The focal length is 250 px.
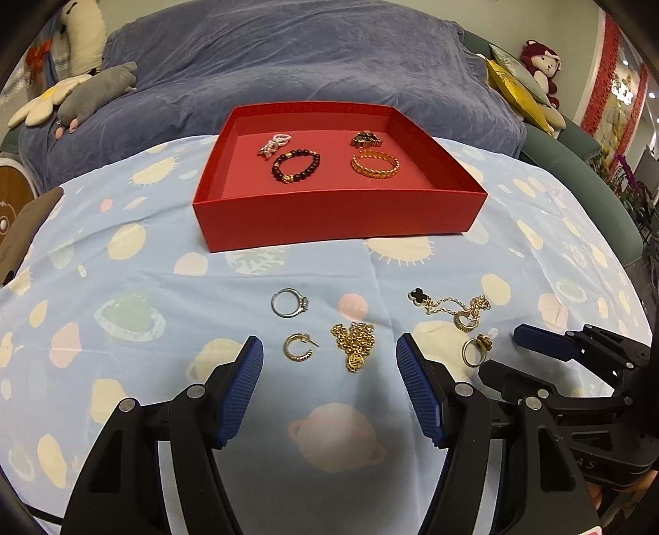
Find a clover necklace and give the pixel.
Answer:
(419, 297)

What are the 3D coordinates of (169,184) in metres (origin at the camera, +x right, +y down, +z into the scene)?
(-0.185, -0.107, 0.237)

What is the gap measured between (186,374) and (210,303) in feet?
0.168

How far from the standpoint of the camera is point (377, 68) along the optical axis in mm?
797

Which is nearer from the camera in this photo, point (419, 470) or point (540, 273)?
point (419, 470)

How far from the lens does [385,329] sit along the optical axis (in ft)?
0.531

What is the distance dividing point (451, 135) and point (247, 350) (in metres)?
0.997

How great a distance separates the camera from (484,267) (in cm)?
20.8

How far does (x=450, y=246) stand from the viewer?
218 millimetres

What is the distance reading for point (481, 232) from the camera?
0.239 metres

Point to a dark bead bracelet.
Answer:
(295, 166)

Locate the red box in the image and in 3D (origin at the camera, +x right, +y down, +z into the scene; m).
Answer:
[337,222], at (0.005, -0.041, 0.188)

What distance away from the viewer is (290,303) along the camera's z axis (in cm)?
16.7

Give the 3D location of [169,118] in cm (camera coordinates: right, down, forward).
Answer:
(-49.9, -49.0, 55.6)

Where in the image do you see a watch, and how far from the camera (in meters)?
(366, 139), 0.311 meters

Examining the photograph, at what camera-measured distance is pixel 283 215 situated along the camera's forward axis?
0.172m

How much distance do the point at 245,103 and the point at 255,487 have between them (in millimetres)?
830

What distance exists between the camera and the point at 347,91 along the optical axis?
0.642 meters

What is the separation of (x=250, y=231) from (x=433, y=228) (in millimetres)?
154

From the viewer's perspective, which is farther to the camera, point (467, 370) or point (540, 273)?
point (540, 273)
